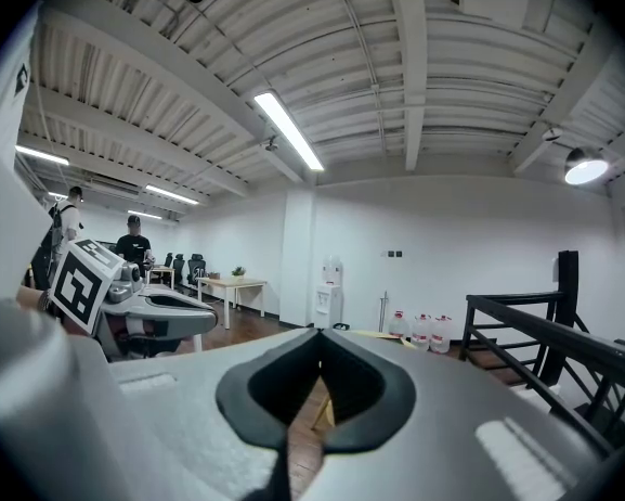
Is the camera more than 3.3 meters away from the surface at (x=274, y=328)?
No.
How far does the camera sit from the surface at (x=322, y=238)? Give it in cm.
Maybe 258.9 centimeters.
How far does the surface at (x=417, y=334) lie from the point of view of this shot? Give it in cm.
173.6 centimeters or so.
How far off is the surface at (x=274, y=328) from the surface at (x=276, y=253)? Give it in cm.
Just about 129.4 centimeters.
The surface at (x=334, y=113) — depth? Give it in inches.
It's 59.2 inches away.
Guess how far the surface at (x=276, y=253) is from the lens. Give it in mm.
2971 millimeters from the camera.
